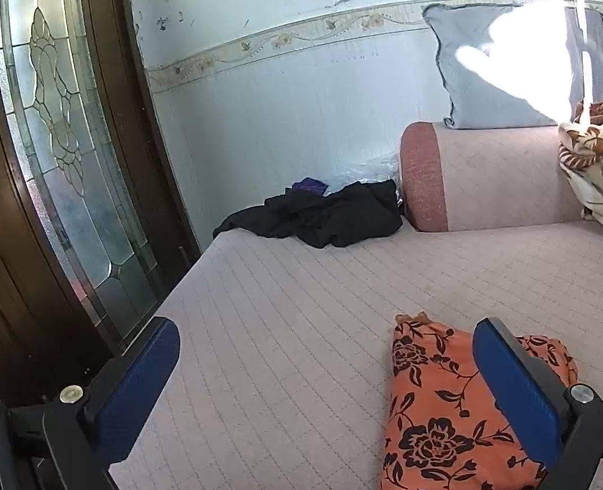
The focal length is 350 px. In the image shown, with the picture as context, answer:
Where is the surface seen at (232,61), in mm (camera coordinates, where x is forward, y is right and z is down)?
(1030, -240, -609)

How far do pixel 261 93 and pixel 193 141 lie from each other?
33.1 centimetres

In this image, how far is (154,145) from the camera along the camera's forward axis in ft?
3.654

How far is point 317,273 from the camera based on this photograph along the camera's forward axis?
2.362 ft

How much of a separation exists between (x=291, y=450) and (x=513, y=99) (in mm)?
935

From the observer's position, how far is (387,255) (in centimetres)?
72.7

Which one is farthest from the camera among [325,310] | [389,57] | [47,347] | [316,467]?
[389,57]

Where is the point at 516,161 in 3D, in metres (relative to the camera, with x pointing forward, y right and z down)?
(0.704, 0.519, -0.194)

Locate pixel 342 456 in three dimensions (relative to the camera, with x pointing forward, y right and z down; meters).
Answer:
(0.353, 0.044, 0.251)

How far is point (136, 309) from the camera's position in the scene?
3.405 feet

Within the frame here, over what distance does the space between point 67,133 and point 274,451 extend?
0.929 meters

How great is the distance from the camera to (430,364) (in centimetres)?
39.5

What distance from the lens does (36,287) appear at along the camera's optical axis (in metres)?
0.673

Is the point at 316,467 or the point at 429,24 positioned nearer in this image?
the point at 316,467

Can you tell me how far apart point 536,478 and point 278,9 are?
122.1 cm

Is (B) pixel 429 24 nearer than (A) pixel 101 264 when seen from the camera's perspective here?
Yes

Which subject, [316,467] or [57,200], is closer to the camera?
[316,467]

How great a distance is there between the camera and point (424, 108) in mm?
949

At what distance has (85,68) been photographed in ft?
2.618

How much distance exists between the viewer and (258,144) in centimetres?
116.4

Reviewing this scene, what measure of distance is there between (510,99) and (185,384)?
987mm

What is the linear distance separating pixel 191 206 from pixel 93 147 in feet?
1.587

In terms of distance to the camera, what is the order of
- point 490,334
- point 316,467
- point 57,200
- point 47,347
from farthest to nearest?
point 57,200, point 47,347, point 316,467, point 490,334
